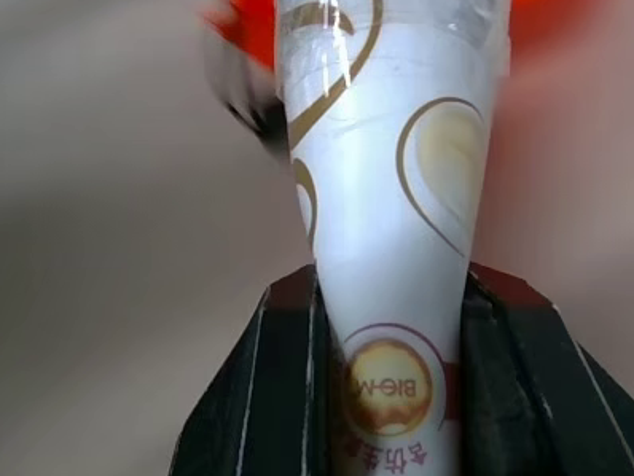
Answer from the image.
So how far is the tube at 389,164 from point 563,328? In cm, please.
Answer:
2.7 centimetres
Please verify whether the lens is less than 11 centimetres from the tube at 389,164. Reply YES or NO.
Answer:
YES
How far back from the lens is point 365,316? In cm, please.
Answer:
7.0 centimetres
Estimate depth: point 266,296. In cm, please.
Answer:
7.9 centimetres
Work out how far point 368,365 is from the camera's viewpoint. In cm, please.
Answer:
6.8 centimetres
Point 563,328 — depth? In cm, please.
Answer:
6.9 centimetres
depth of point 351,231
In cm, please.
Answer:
7.4 centimetres
